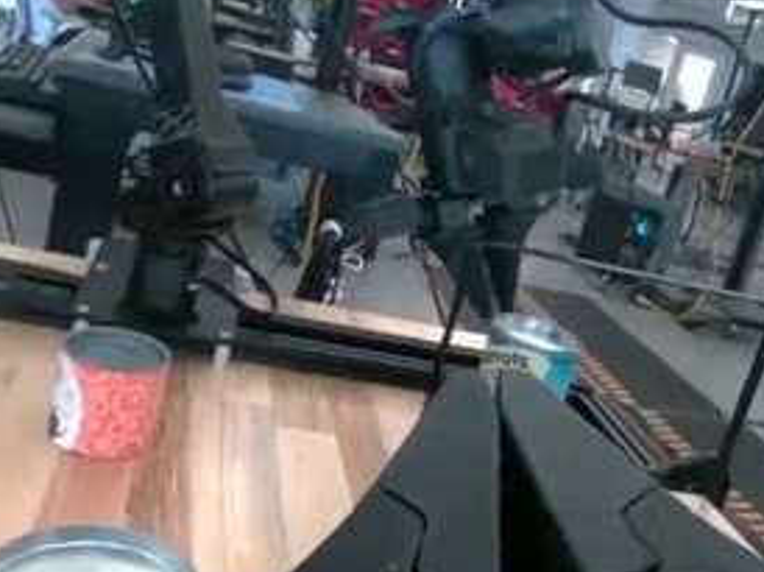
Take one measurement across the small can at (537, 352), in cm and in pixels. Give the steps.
Real size ~ 6.3 cm
Opposite edges: (489, 341), (576, 362)
Size in pixels = sqrt((576 - 489)**2 + (362 - 341)**2) = 89 px
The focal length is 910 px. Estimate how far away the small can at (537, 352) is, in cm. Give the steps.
Distance from the camera = focal length * real size / size in pixels = 910 * 6.3 / 89 = 64.4 cm
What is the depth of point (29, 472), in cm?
50.3
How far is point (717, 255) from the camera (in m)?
4.611
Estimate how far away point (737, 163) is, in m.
4.430
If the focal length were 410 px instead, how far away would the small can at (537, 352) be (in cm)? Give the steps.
Distance from the camera = focal length * real size / size in pixels = 410 * 6.3 / 89 = 29.0 cm
